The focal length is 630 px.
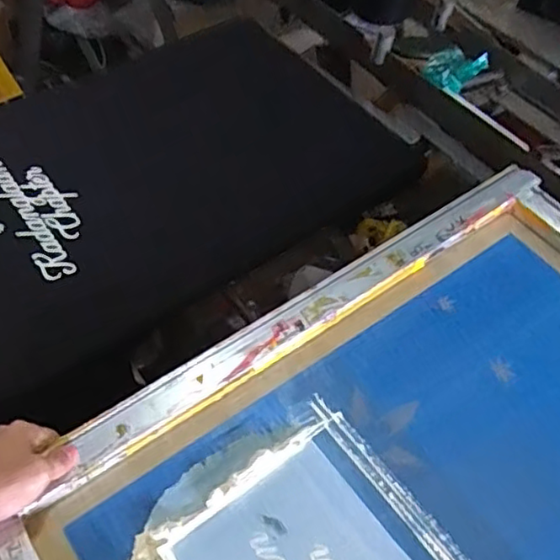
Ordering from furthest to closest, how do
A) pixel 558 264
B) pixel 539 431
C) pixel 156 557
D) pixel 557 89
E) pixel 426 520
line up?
pixel 557 89 > pixel 558 264 > pixel 539 431 > pixel 426 520 > pixel 156 557

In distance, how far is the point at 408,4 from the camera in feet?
3.572

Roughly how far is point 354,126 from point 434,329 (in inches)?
14.01

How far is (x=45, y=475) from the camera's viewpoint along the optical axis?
1.594 feet

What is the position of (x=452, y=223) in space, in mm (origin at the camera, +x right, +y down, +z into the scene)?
(209, -69, 792)

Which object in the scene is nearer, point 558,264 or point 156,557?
point 156,557

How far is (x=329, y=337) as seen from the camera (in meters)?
0.697

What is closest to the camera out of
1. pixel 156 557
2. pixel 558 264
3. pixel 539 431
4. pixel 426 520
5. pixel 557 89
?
pixel 156 557

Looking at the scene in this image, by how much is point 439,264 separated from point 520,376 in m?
0.155

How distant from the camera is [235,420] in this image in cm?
62.3

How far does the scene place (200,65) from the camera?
93.1 centimetres

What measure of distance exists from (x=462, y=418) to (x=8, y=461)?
1.451 feet

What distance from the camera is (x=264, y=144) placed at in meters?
0.929

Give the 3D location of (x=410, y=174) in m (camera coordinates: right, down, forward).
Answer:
(0.181, -0.148, 0.903)

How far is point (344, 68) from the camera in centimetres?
114.1

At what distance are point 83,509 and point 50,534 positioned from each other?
0.112ft

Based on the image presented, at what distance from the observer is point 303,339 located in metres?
0.672

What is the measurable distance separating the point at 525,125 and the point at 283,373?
673 millimetres

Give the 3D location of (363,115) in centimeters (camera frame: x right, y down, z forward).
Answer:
(12.1, -24.2, 93.8)

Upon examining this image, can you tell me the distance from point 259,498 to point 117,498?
0.129 meters

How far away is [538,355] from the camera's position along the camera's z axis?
0.730 metres

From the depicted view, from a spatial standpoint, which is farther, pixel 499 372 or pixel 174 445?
pixel 499 372

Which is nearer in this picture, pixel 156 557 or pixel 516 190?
pixel 156 557
